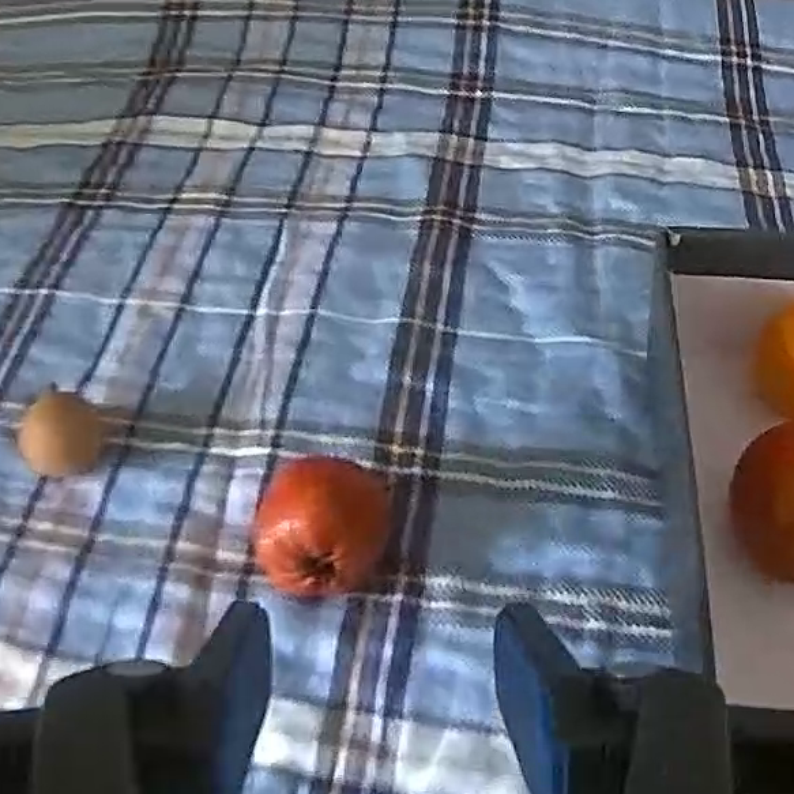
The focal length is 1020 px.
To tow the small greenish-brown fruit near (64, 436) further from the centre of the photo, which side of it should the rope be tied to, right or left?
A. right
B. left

B.

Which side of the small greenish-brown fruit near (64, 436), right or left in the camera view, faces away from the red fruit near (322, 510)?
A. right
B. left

B.

